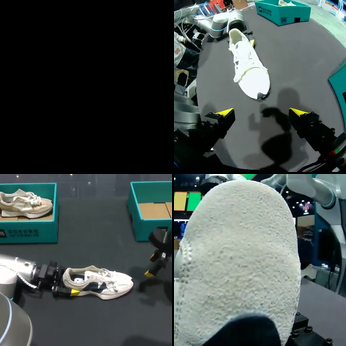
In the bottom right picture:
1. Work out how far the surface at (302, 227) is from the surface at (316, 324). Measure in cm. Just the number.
485.8
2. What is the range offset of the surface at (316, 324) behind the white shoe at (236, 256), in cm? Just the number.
9.8
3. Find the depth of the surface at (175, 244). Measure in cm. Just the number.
246.9
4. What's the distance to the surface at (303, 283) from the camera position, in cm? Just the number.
36.1
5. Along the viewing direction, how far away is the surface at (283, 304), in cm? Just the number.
5.2
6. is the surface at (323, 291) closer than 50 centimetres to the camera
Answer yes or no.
Yes
